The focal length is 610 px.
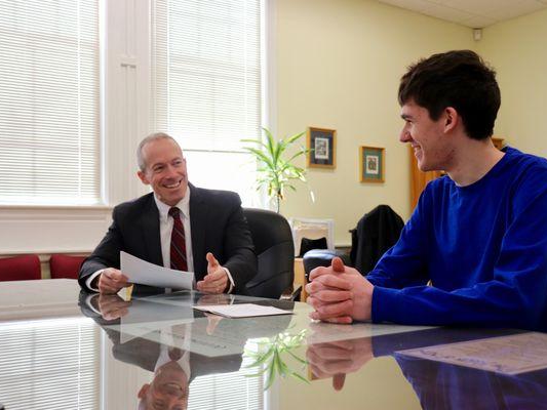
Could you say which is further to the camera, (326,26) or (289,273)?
(326,26)

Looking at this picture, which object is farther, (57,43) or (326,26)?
(326,26)

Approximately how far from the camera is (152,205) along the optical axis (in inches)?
103

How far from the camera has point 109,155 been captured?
4.87 metres

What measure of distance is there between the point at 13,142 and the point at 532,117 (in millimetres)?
5436

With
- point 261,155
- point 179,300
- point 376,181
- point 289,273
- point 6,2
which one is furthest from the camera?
point 376,181

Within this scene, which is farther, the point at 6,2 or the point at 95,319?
the point at 6,2

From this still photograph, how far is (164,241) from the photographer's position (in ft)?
8.32

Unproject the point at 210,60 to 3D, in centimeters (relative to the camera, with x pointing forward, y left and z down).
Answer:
(550, 56, -130)

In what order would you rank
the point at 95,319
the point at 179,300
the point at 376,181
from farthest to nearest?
1. the point at 376,181
2. the point at 179,300
3. the point at 95,319

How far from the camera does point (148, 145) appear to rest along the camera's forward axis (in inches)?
108

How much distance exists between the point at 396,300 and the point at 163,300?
0.80 meters

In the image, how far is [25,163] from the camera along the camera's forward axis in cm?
459

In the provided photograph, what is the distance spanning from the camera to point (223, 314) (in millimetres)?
1465

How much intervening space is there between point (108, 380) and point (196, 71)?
15.9ft

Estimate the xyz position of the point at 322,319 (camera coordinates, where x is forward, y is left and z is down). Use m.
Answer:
(1.33, -0.11, 0.25)

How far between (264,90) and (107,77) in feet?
5.03

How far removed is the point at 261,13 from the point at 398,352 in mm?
5235

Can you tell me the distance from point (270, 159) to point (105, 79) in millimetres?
1576

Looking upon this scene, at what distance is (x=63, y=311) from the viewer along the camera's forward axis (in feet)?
5.42

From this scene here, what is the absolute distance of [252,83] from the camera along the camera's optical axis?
5.75m

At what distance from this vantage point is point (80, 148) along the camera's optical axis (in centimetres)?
483

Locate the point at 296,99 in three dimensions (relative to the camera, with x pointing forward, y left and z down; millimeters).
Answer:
(5962, -222, -1031)
